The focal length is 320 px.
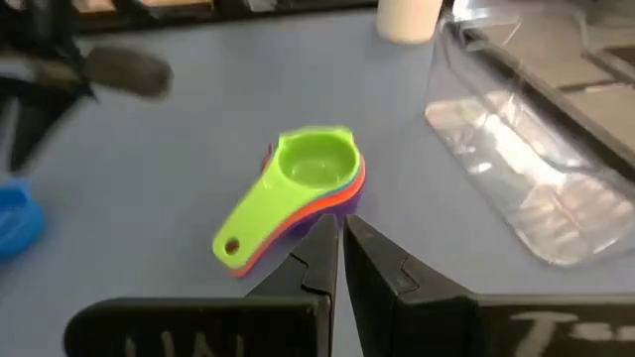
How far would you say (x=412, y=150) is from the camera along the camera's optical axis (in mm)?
356

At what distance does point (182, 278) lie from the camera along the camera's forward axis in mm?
257

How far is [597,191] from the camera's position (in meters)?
0.32

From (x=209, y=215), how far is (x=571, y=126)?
1.377 feet

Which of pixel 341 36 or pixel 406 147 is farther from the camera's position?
pixel 341 36

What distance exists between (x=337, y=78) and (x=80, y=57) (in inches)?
11.83

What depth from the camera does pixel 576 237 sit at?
286mm

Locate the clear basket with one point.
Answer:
(516, 149)

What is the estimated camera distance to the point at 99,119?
381 mm

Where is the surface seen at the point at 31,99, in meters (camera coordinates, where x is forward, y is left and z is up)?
(0.225, 0.203, 0.057)

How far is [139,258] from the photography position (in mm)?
266

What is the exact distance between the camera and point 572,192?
319mm

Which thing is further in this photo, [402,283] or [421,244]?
[421,244]

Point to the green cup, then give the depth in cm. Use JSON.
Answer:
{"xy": [316, 164], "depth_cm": 27.1}

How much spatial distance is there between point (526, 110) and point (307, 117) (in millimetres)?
276

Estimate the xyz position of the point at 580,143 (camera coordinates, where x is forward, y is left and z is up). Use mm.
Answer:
(363, -300, 41)

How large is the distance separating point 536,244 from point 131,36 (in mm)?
620

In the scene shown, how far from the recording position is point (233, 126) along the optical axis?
0.38 m

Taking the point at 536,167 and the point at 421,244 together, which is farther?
the point at 536,167
